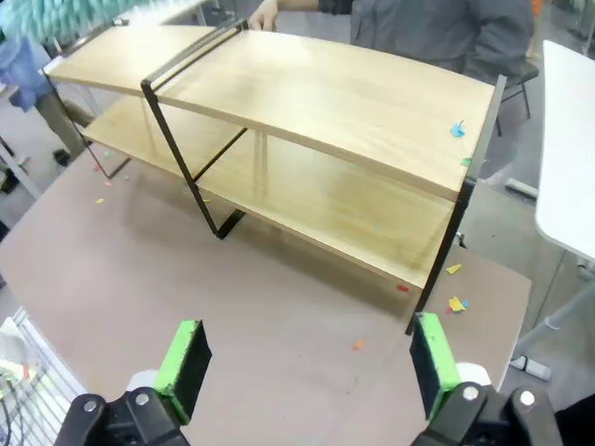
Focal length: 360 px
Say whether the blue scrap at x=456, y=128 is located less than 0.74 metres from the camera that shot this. Yep.
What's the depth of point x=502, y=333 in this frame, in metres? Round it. ~0.52 metres.
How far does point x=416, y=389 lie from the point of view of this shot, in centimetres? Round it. ~50 centimetres.
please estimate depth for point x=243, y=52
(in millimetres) ~476 millimetres.
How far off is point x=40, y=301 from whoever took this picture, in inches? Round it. ~26 inches.
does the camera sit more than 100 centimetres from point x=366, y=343 Nope.
